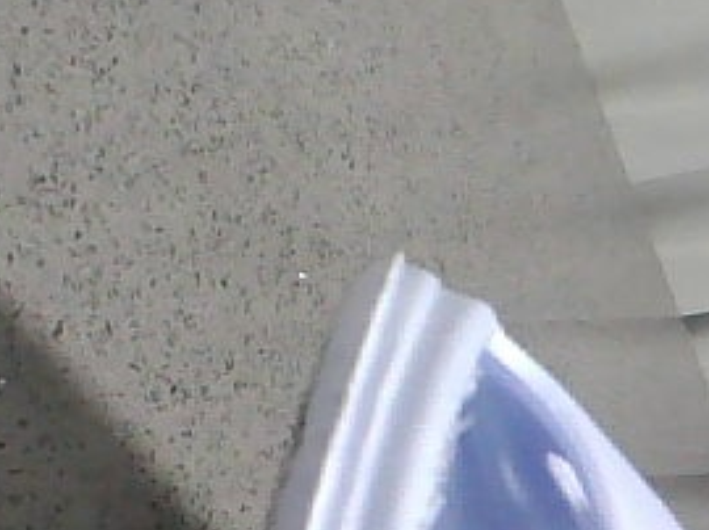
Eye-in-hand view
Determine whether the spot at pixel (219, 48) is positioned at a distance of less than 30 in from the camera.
yes
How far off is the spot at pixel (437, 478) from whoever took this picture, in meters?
0.104 m
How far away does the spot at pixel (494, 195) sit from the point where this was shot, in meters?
0.514 m
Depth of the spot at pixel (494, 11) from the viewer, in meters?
0.543 m
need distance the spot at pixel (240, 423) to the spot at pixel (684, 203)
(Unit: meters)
0.493 m
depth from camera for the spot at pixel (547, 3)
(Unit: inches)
24.2 in
